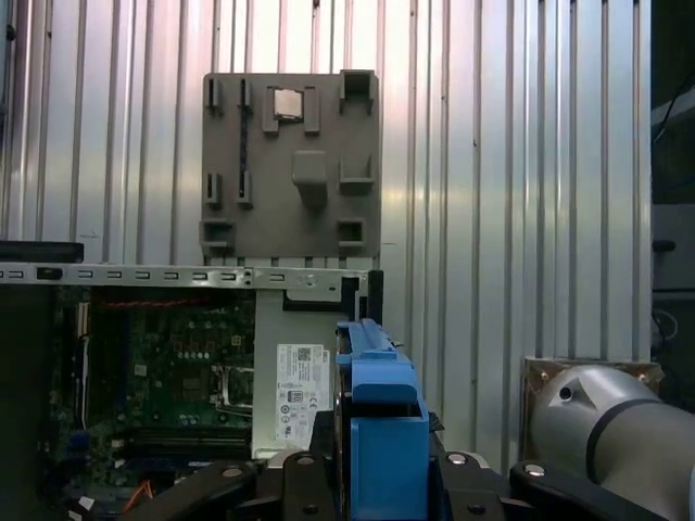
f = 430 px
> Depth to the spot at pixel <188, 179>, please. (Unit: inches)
20.1 in
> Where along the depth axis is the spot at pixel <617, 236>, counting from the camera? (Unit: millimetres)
521 mm
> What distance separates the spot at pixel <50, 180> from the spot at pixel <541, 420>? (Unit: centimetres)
63.8 cm
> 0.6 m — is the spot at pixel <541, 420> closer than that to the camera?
yep
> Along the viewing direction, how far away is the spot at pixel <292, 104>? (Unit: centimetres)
50.0 cm
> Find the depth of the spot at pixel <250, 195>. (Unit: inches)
19.6 in
